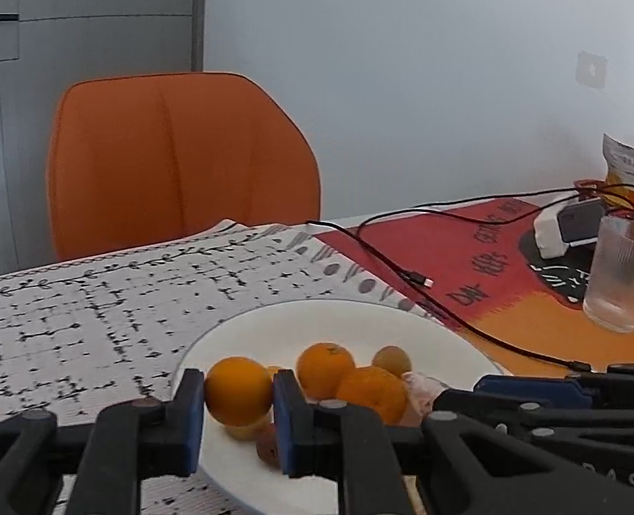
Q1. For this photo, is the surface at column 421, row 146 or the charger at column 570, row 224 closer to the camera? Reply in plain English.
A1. Looking at the surface at column 421, row 146 and the charger at column 570, row 224, what sits nearer the lens is the charger at column 570, row 224.

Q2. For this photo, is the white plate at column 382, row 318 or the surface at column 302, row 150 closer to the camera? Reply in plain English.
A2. Looking at the white plate at column 382, row 318 and the surface at column 302, row 150, what sits nearer the lens is the white plate at column 382, row 318.

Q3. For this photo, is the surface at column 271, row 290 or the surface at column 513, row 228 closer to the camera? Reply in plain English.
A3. Looking at the surface at column 271, row 290 and the surface at column 513, row 228, what sits nearer the lens is the surface at column 271, row 290.

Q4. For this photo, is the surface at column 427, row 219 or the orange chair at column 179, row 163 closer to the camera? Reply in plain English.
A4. Looking at the surface at column 427, row 219 and the orange chair at column 179, row 163, what sits nearer the lens is the surface at column 427, row 219.

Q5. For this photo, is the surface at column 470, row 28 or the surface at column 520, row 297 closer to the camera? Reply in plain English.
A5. Looking at the surface at column 470, row 28 and the surface at column 520, row 297, what sits nearer the lens is the surface at column 520, row 297.

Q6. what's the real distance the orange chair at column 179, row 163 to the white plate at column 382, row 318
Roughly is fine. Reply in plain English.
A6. The straight-line distance between the orange chair at column 179, row 163 and the white plate at column 382, row 318 is 55cm.

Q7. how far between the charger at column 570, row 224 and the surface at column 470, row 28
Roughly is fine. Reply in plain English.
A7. The straight-line distance between the charger at column 570, row 224 and the surface at column 470, row 28 is 48cm.

